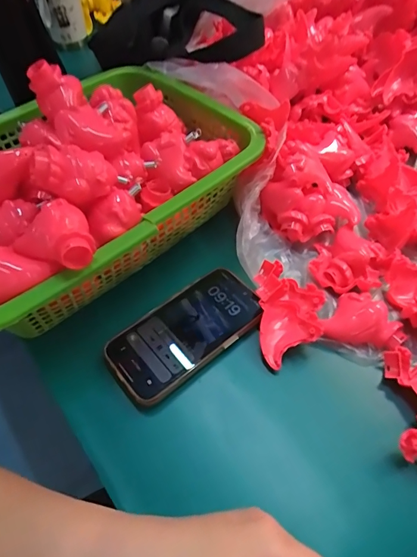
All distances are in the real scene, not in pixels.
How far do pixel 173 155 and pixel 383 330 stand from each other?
24.9cm

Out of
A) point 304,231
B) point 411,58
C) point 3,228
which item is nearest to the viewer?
point 3,228

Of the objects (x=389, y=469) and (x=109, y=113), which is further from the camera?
(x=109, y=113)

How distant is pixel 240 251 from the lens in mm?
384

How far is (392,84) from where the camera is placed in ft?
1.574

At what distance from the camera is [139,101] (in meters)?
0.399

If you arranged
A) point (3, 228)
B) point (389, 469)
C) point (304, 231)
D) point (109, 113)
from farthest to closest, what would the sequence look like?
1. point (304, 231)
2. point (109, 113)
3. point (3, 228)
4. point (389, 469)

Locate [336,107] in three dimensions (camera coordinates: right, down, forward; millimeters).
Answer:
(156, -210, 477)

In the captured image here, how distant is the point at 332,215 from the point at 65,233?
26.7 cm

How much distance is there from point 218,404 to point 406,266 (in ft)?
0.721

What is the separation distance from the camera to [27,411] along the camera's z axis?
1175 mm

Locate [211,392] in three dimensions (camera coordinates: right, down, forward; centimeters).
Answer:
(0.2, 10.0, 34.2)

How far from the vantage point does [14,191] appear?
13.40 inches

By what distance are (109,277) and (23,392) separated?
0.992 meters

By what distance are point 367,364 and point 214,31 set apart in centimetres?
45.8

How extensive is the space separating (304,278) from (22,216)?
0.266 meters

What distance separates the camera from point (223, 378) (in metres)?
0.347

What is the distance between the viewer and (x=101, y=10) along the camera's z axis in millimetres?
741

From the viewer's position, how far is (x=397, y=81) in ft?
1.567

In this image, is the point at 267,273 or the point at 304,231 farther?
the point at 304,231

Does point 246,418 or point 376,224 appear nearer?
point 246,418

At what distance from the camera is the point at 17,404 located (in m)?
1.180

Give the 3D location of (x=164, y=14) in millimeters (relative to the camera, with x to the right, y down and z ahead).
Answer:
(-59, -349, 515)
